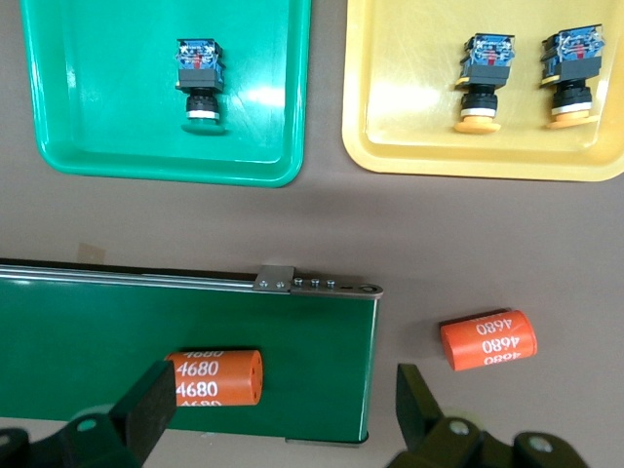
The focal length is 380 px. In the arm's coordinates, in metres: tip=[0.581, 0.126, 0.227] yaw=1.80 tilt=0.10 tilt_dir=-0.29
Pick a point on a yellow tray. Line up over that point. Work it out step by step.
Yellow tray: pixel (404, 43)
Spot straight below the gripper: (313, 247)
Gap right in the picture: about 0.085 m
Gap up in the picture: about 0.193 m
Picture right, in the arm's axes = (cos(yaw), sin(yaw)) = (cos(1.80), sin(1.80)) = (-0.227, 0.974)
Picture up, in the arm's axes = (-sin(yaw), cos(yaw)) = (-0.974, -0.227)
Move = gap right * picture right + gap up * picture up = 0.085 * (-0.227, 0.974) + 0.193 * (-0.974, -0.227) = (-0.207, 0.039) m
New position = tip + move = (0.581, 0.126) + (-0.207, 0.039) = (0.374, 0.165) m
Distance to move = sqrt((-0.207)^2 + 0.039^2) = 0.211 m
Lined up before the move (within 0.02 m)? 0.211 >= 0.02, so no
